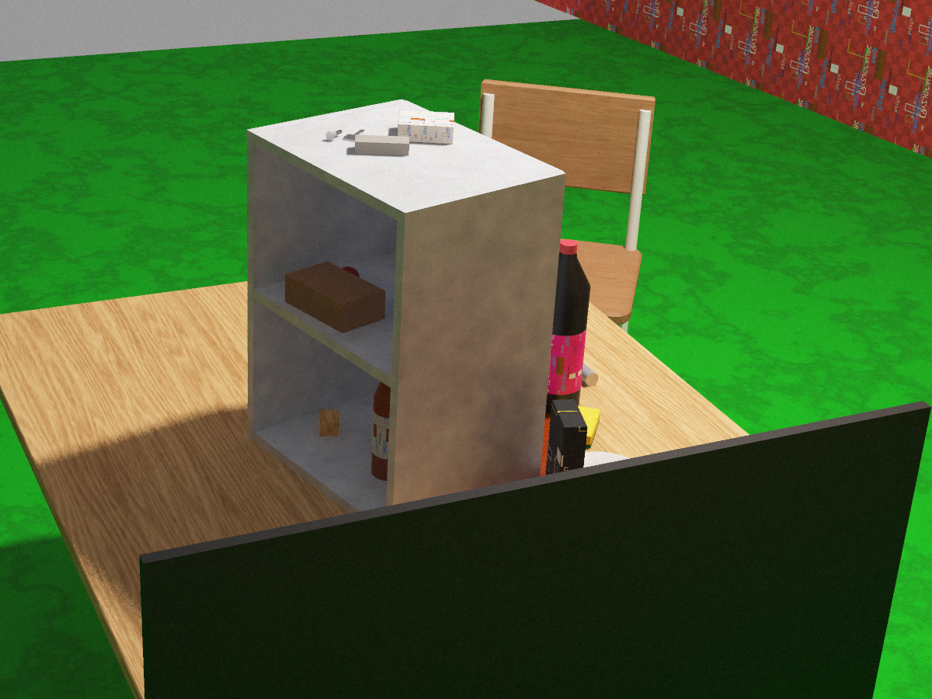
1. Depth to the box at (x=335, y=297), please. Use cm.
257 cm
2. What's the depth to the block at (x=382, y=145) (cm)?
252 cm
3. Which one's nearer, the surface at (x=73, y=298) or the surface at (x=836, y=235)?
the surface at (x=73, y=298)
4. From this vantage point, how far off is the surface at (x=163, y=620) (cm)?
206 cm
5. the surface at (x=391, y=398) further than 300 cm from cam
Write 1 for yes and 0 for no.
0
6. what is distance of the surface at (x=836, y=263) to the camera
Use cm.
534 cm
